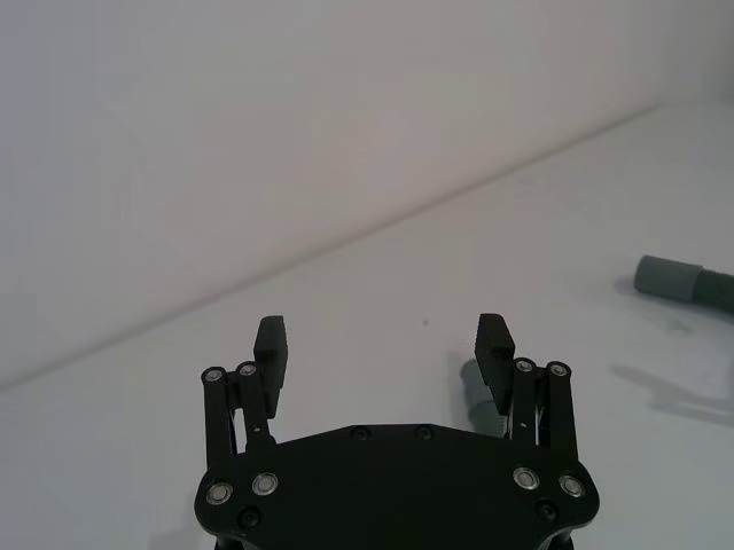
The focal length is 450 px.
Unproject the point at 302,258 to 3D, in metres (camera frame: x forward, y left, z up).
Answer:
(0.474, 0.067, 0.019)

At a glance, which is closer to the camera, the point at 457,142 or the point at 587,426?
the point at 587,426

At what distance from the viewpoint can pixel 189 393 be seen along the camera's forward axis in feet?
1.185

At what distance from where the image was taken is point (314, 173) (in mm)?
435

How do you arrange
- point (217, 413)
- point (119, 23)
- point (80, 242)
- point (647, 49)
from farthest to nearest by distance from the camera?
point (647, 49) → point (80, 242) → point (119, 23) → point (217, 413)

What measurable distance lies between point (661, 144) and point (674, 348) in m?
0.387

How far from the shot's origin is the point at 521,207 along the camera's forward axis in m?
0.504

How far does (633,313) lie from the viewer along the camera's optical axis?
0.331 m

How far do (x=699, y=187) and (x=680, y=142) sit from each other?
0.134 m

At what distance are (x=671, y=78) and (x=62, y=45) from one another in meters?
0.788

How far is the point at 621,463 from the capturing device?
242mm

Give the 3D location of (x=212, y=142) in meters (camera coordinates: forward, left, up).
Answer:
(0.367, 0.125, 0.109)

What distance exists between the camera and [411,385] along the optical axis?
1.054 ft

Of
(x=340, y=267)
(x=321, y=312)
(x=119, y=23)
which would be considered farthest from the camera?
(x=340, y=267)

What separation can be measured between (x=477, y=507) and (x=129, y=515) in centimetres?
27.3

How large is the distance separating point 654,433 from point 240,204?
350mm

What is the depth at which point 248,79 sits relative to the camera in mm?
359

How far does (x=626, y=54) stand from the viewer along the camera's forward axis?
0.603 metres

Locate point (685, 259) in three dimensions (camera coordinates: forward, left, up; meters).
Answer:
(0.371, -0.265, 0.014)

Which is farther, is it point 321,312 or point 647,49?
point 647,49

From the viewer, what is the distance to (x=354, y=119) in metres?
0.432

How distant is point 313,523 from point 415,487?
0.89 inches

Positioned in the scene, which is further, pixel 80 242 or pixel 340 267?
pixel 340 267
